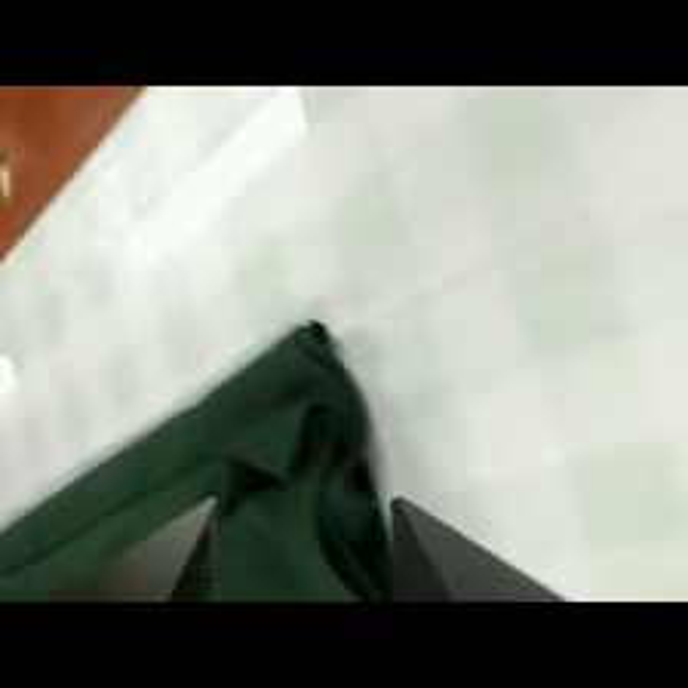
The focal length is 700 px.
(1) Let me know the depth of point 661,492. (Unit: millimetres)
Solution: around 259 mm
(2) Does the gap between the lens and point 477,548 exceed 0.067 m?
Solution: yes
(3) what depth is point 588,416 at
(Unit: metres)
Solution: around 0.273 m
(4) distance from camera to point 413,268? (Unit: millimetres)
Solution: around 319 mm
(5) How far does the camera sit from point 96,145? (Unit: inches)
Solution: around 18.7 in
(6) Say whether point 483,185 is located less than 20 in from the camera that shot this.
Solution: yes
